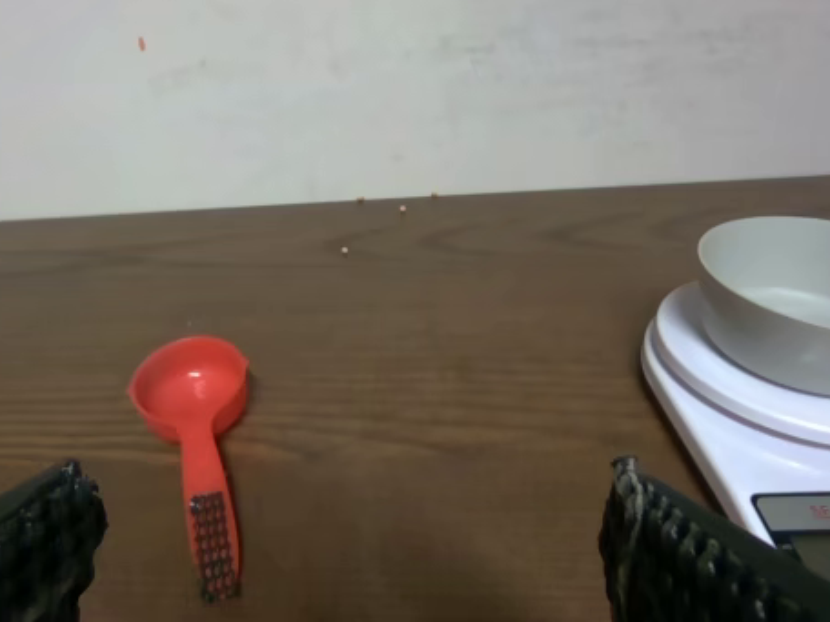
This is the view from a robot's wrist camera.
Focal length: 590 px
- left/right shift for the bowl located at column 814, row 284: right 263mm
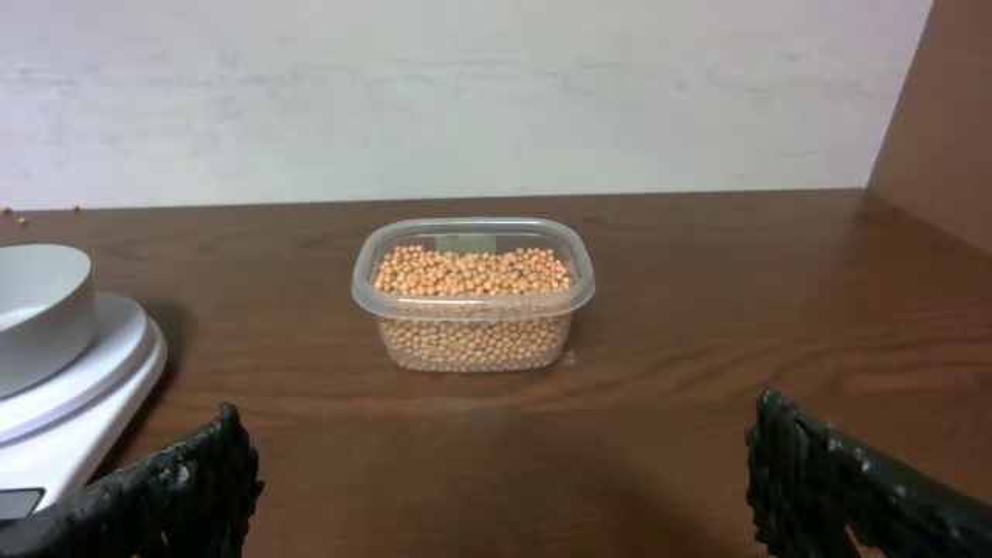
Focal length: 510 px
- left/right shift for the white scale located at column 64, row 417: left 245mm
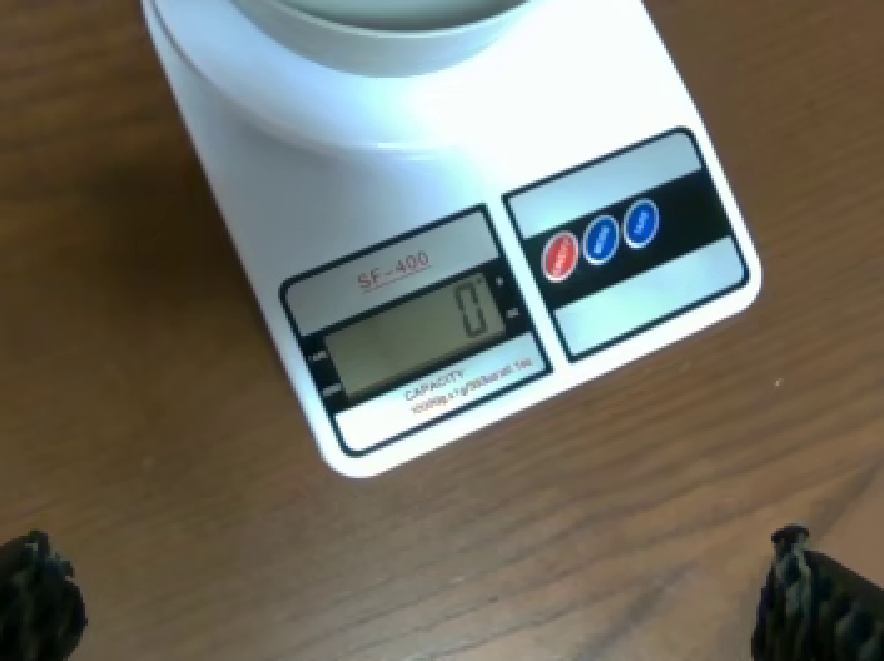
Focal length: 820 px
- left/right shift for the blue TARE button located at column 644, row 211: right 69mm
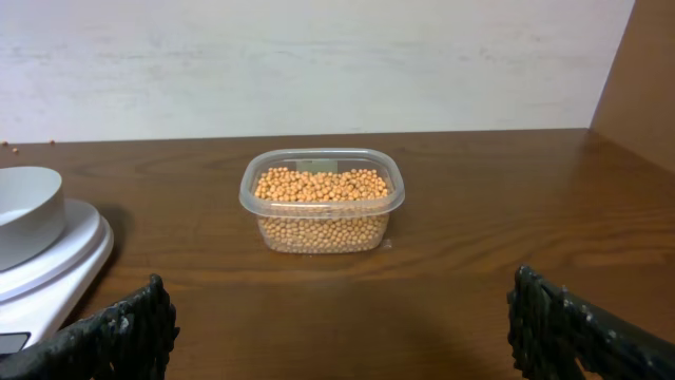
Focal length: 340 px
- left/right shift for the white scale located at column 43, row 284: left 244mm
